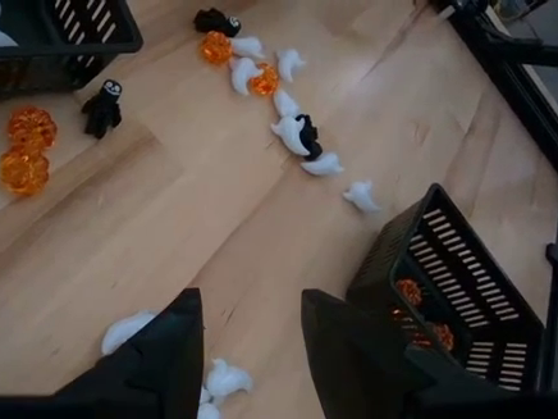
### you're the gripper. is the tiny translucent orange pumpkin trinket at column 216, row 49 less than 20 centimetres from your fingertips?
No

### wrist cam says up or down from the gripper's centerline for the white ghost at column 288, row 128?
Up

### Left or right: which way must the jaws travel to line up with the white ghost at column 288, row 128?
Right

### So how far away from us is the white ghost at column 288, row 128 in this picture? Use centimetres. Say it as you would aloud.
Thirty-one centimetres

